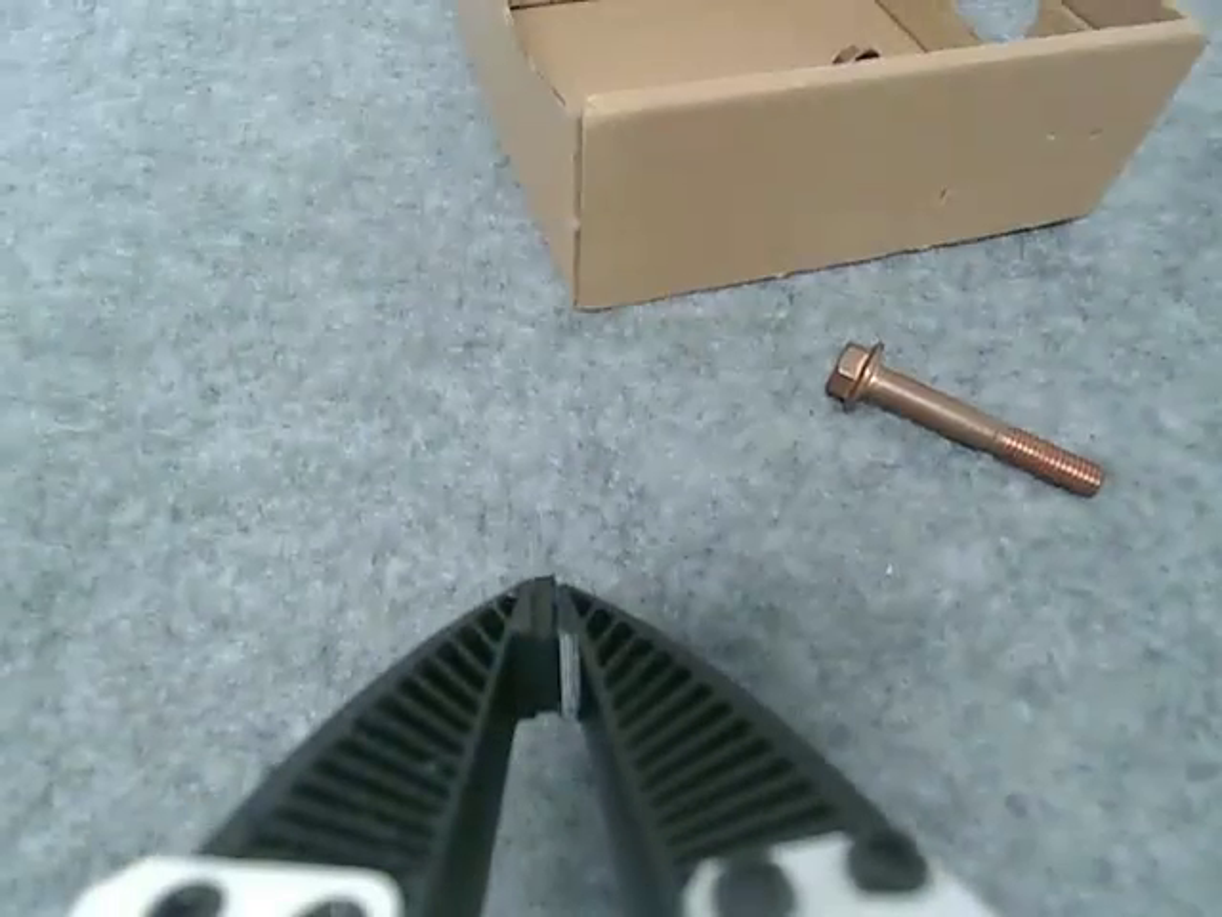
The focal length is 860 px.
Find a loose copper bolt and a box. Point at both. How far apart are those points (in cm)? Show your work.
Loose copper bolt: pixel (959, 419), depth ≈ 23.1 cm
Box: pixel (860, 161), depth ≈ 24.5 cm
Difference in the image plane ≈ 7.7 cm
Depth difference = 24.5 − 23.1 = 1.4 cm
Total distance = √(difference in the image plane² + depth difference²) = √(7.7² + 1.4²) = 7.8 cm
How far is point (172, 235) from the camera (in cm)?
27.1
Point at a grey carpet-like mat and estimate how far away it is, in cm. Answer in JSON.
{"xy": [231, 383], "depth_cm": 23.7}
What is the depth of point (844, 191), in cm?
25.3
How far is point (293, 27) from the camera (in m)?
0.350
